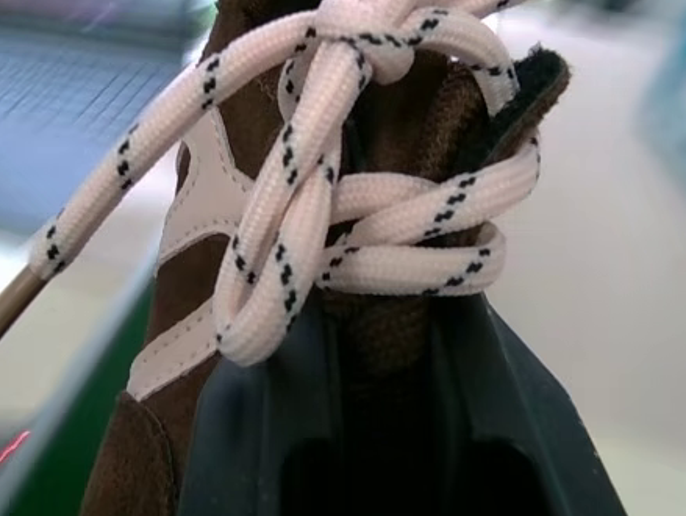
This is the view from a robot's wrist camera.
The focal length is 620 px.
Q: How far off is the dark brown shoe at (325, 175) from whoever took this picture?
A: Roughly 0.064 metres from the viewpoint.
Q: Depth of the spot at (28, 291) from the viewer?
A: I'd estimate 0.090 metres.
Q: Tell me how far it is between the spot at (167, 454) and the dark brown shoe at (325, 175).
A: It's about 0.047 metres.
Q: Find the real distance, not the image one, between the spot at (472, 146) and the spot at (425, 321).
A: About 0.020 metres.
